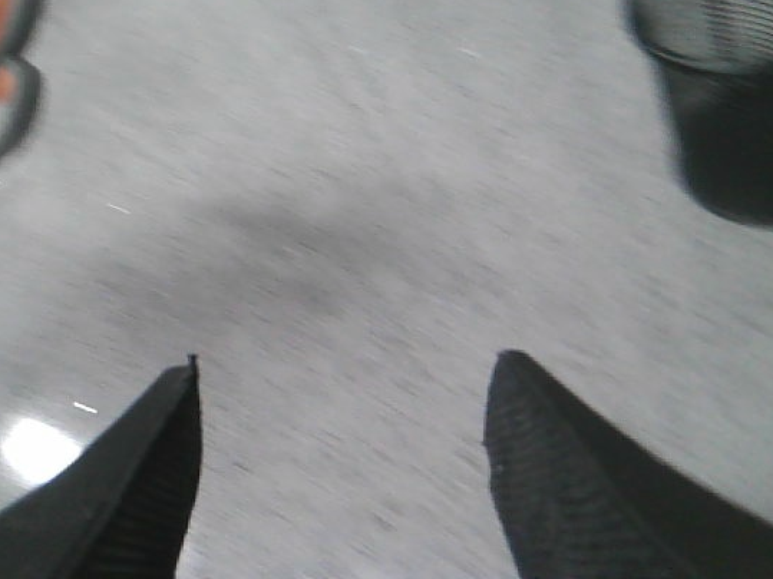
**Camera view: the bucket at (729, 78) left or right of the gripper?**
right

**What is the depth value of the bucket at (729, 78) in metres? Just the number.**
0.246

**Given the wrist camera frame, should the end effector be moved up or down to point directly at the bucket at (729, 78)?**
up

